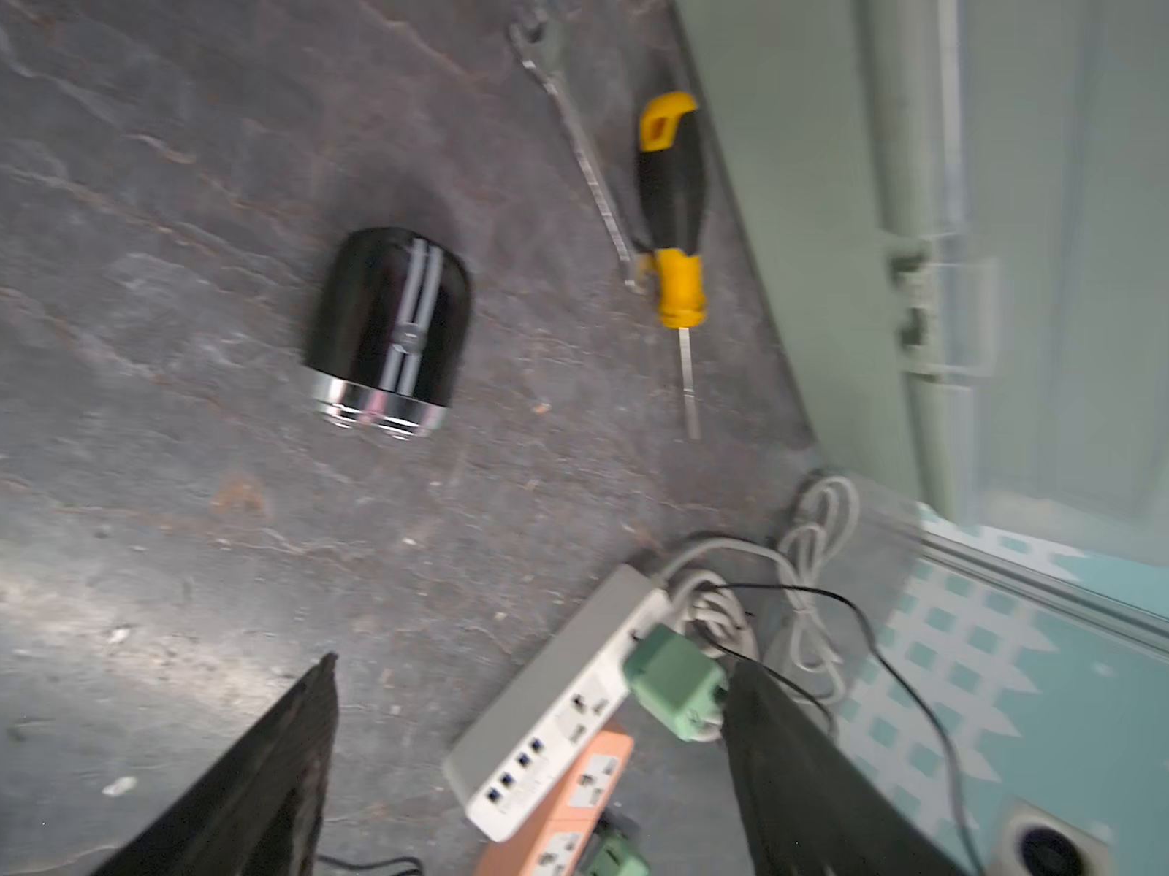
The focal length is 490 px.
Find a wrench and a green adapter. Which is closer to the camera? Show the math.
Wrench: at (573, 128), depth ≈ 22.6 cm
Green adapter: at (677, 686), depth ≈ 27.4 cm
Compare the depths: 22.6 < 27.4
Closer: wrench
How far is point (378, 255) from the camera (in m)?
0.171
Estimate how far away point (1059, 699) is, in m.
0.627
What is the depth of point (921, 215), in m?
0.205
